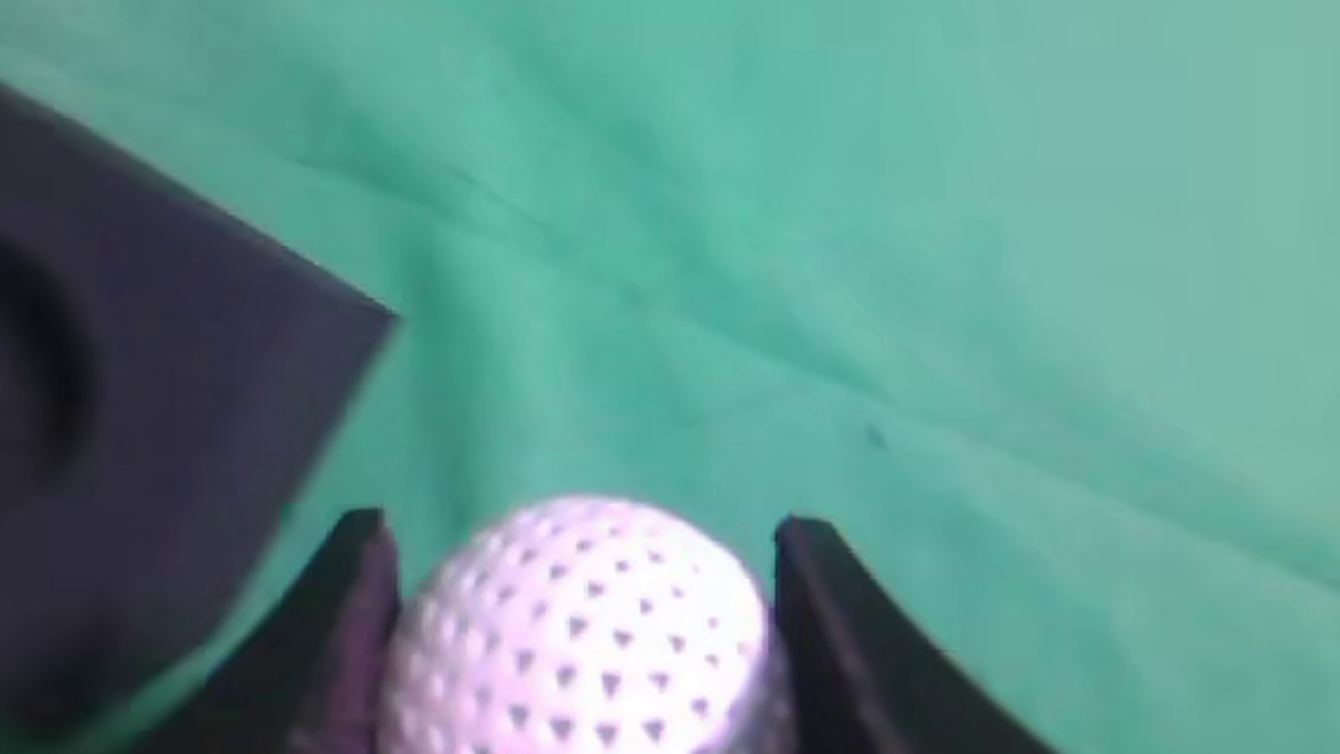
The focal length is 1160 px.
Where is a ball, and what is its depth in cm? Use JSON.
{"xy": [587, 703], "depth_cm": 9.4}
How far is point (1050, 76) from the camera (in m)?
0.271
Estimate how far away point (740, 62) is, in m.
0.264
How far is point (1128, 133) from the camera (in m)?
0.270
